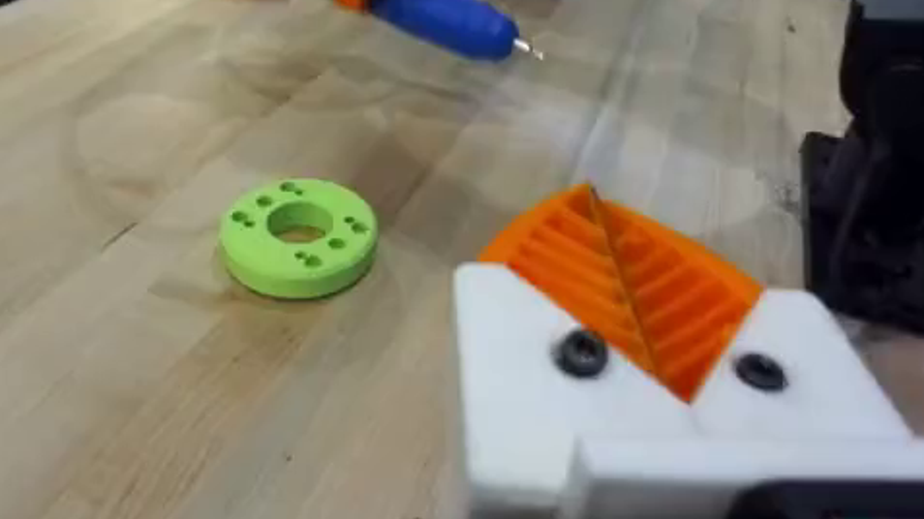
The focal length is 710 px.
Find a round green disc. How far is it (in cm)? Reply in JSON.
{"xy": [299, 227], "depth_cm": 42.0}
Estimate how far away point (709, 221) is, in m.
0.464
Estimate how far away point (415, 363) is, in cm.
35.2
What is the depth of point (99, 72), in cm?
56.0
